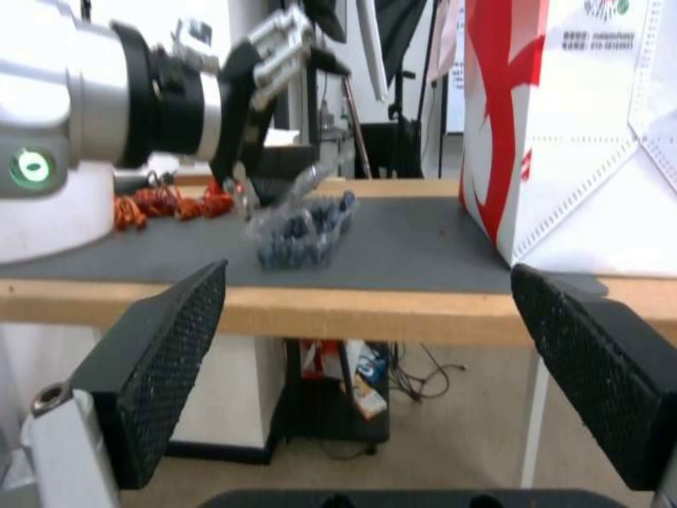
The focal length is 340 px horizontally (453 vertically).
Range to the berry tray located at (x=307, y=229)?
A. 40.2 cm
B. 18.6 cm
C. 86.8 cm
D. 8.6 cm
A. 40.2 cm
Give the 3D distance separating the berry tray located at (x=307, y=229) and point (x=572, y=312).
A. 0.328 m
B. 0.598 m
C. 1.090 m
A. 0.328 m
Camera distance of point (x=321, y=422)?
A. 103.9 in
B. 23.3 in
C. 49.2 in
C. 49.2 in
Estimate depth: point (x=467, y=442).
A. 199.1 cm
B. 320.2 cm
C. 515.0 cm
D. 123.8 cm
D. 123.8 cm
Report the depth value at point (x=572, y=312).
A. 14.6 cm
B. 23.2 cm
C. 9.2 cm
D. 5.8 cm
C. 9.2 cm
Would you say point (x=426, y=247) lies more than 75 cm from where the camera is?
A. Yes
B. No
B. No
